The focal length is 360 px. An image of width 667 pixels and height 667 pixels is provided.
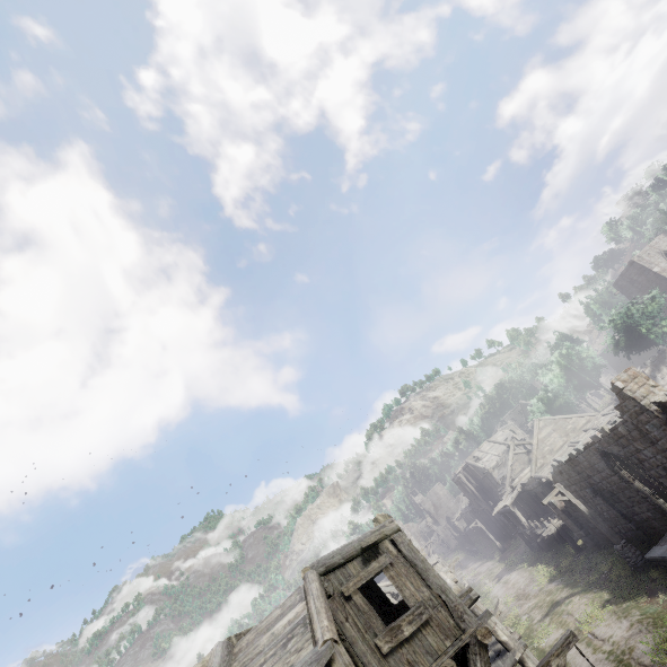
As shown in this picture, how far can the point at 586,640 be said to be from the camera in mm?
15449

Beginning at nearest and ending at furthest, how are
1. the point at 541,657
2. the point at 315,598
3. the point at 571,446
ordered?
the point at 315,598 < the point at 541,657 < the point at 571,446

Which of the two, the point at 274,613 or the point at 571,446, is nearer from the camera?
the point at 274,613

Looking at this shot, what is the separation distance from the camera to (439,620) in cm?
785

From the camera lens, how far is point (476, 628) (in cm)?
755

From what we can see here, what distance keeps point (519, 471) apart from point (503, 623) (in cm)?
2227

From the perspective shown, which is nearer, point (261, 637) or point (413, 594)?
point (261, 637)

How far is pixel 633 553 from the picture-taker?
1732 cm

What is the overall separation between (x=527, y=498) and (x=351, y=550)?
33412mm

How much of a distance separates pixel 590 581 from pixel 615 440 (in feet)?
31.2

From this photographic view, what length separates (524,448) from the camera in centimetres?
5387

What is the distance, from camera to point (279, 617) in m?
7.87

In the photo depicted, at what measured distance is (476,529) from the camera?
6340 centimetres

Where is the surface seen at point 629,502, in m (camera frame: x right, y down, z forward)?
(15.63, 8.99, 18.63)

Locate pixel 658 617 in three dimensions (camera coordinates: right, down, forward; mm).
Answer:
(12362, 10842, 13271)

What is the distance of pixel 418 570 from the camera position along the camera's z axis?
27.4 feet

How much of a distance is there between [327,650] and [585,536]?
2568 cm

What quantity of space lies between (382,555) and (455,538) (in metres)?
78.4

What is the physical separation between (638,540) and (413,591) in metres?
19.1

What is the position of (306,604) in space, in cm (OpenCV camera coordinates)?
(-57, 590, 766)

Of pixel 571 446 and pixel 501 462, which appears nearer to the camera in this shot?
pixel 571 446

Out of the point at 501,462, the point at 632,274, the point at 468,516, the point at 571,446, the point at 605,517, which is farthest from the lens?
the point at 468,516

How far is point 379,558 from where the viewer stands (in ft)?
28.2
